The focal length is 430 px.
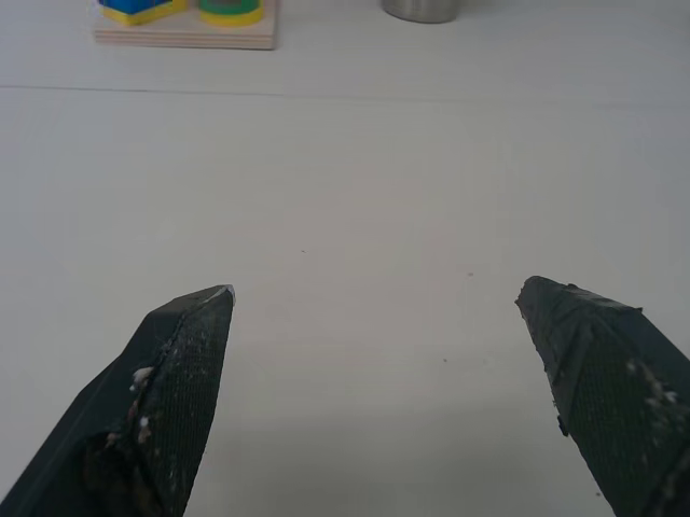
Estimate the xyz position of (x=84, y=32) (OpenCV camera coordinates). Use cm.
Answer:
(-19.3, -16.9, 31.4)

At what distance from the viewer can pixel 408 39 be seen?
0.354 metres

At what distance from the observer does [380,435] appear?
11.1 cm

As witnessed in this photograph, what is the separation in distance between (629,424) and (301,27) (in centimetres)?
35.9

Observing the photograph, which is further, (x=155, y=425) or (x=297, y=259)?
(x=297, y=259)

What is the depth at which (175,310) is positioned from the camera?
0.078m

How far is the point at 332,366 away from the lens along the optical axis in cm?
13.0

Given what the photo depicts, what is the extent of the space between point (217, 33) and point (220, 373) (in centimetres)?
29.2

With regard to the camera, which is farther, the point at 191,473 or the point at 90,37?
the point at 90,37

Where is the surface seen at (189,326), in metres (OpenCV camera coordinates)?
(-0.027, 0.012, 0.075)

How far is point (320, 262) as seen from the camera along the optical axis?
0.175 metres

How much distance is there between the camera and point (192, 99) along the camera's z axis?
261 millimetres

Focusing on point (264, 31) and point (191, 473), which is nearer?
point (191, 473)

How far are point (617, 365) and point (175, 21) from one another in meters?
0.360

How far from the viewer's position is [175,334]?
70mm

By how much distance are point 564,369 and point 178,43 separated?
330 mm

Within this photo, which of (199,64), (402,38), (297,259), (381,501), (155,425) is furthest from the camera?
(402,38)

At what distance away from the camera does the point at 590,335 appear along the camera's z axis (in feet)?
0.251

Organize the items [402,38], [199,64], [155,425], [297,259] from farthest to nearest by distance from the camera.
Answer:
1. [402,38]
2. [199,64]
3. [297,259]
4. [155,425]

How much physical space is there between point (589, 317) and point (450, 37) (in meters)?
0.358

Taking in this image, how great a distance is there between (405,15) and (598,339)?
38.4 centimetres

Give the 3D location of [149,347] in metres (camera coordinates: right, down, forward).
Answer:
(-0.031, 0.014, 0.068)

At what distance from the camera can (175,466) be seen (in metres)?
0.068
